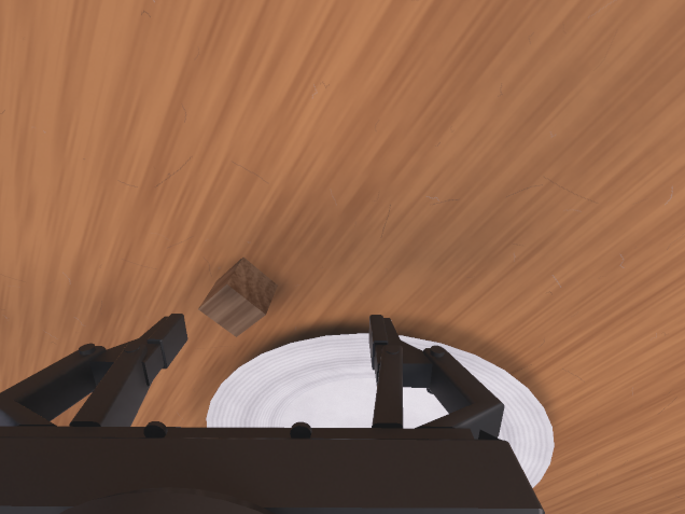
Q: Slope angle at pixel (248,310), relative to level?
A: approx. 0 deg
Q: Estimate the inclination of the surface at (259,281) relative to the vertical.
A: approx. 0 deg
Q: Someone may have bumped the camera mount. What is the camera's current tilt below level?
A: approx. 58 deg
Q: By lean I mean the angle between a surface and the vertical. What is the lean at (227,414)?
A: approx. 78 deg
